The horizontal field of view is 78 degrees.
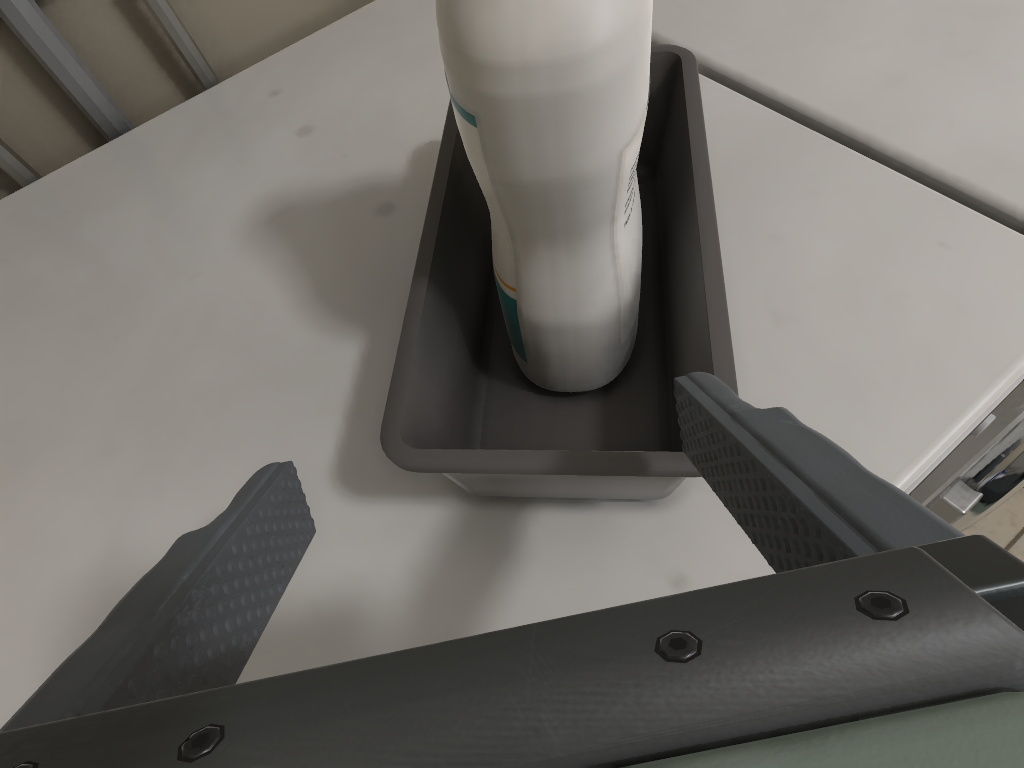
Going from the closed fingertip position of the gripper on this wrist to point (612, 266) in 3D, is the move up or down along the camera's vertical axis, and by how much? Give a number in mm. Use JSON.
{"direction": "up", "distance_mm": 66}

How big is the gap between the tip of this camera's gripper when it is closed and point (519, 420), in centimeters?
12.4

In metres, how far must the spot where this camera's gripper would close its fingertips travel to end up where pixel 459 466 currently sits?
0.04

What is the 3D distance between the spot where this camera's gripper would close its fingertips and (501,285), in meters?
0.10

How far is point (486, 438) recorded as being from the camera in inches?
12.00

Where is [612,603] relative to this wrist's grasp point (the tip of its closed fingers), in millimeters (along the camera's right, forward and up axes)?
(47, 74, -69)

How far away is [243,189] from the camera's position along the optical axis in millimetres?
436

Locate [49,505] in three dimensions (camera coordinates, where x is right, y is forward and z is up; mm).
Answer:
(-235, 322, -62)

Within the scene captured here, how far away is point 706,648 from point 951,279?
0.33m

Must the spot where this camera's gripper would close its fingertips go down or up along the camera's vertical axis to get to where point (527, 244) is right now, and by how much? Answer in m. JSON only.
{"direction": "up", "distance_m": 0.072}

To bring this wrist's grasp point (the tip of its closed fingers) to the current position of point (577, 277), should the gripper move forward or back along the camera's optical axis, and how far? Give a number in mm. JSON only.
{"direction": "forward", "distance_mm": 57}

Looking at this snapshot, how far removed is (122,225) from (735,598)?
19.09 inches

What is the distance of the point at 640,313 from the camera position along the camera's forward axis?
33.1cm

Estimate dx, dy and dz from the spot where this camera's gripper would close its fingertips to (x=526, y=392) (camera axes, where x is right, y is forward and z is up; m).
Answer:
(0.014, 0.131, 0.017)

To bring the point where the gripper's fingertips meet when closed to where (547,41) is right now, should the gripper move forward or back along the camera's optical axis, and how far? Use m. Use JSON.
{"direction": "back", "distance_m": 0.022}

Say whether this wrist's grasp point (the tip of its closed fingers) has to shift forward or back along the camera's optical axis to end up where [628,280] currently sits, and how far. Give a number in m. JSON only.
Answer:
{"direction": "forward", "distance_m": 0.073}

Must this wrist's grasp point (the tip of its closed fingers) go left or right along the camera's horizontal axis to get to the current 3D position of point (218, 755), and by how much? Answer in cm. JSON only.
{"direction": "left", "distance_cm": 2.3}

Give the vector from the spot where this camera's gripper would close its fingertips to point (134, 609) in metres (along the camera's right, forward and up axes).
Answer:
(-0.064, -0.067, -0.021)

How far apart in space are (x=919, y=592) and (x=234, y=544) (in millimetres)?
128

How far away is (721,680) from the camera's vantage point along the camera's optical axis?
0.194ft
